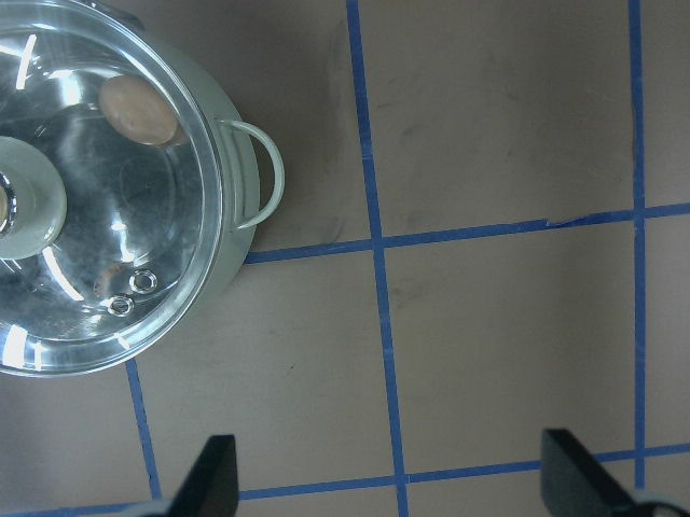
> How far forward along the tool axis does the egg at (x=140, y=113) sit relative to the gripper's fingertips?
22.1 centimeters.
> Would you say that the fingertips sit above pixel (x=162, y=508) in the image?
Yes.
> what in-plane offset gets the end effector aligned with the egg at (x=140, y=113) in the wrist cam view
Left: 16.5 centimeters, then up: 14.6 centimeters.
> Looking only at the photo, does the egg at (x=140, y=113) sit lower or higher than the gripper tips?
Higher.
